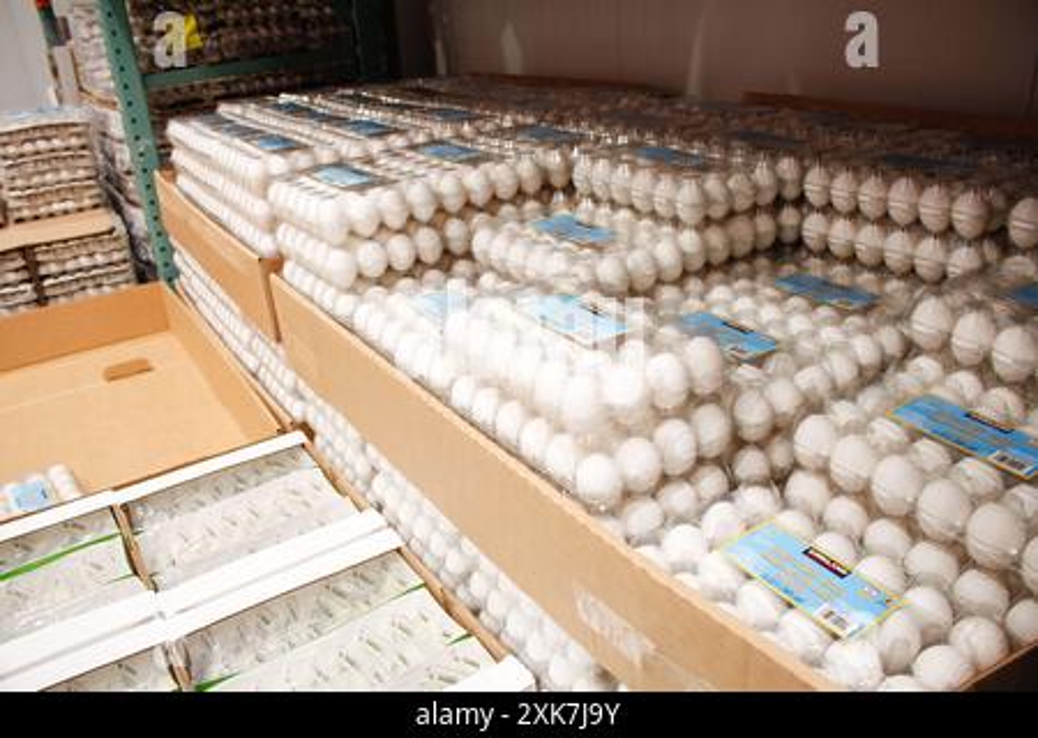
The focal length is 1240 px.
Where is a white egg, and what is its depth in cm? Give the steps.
Pixel: (898, 642)
Edge pixels: (896, 672), (900, 610)
Size in pixels = √((900 - 896)² + (672 - 610)²) = 62 px
Real size ≈ 4.6 cm
Depth = focal length · real size / size in pixels = 1240 · 4.6 / 62 = 92.0 cm
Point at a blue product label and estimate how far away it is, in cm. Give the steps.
Pixel: (810, 580)
Edge pixels: (736, 538), (882, 619)
Size in pixels = √((882 - 736)² + (619 - 538)²) = 167 px
Real size ≈ 13.0 cm
Depth = focal length · real size / size in pixels = 1240 · 13.0 / 167 = 96.5 cm
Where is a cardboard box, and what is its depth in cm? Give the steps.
Pixel: (533, 524)
Edge pixels: (275, 298), (829, 686)
Size in pixels = √((829 - 275)² + (686 - 298)²) = 676 px
Real size ≈ 58.5 cm
Depth = focal length · real size / size in pixels = 1240 · 58.5 / 676 = 107.3 cm
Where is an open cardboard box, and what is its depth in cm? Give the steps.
Pixel: (220, 257)
Edge pixels: (155, 178), (277, 340)
Size in pixels = √((277 - 155)² + (340 - 178)²) = 203 px
Real size ≈ 30.4 cm
Depth = focal length · real size / size in pixels = 1240 · 30.4 / 203 = 185.7 cm
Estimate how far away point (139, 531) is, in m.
1.460
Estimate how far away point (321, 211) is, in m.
1.478
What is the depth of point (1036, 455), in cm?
101.1
